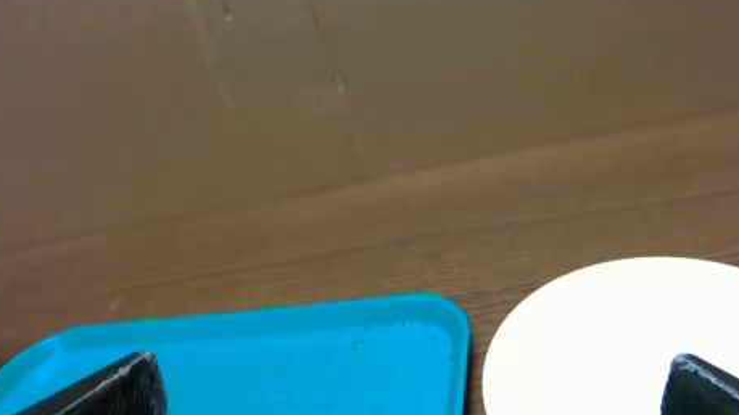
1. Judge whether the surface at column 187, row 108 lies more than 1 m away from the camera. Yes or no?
no
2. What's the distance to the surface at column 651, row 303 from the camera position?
0.314 m
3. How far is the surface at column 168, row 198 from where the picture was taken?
0.719 m
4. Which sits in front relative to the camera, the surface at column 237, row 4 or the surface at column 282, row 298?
the surface at column 282, row 298
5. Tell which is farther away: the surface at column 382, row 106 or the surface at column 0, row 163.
the surface at column 0, row 163
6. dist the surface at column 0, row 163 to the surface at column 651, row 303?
0.811 m
